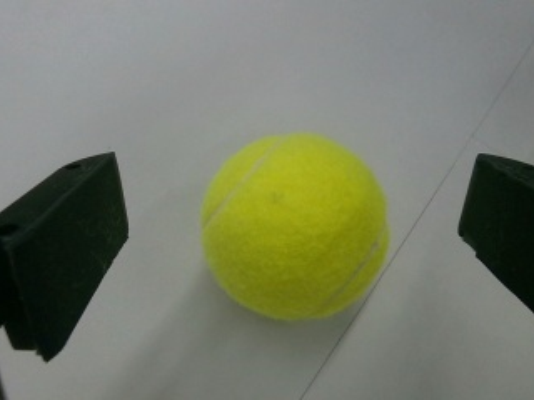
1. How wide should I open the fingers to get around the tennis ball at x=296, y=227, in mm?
59 mm
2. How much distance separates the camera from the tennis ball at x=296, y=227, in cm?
10.0 cm
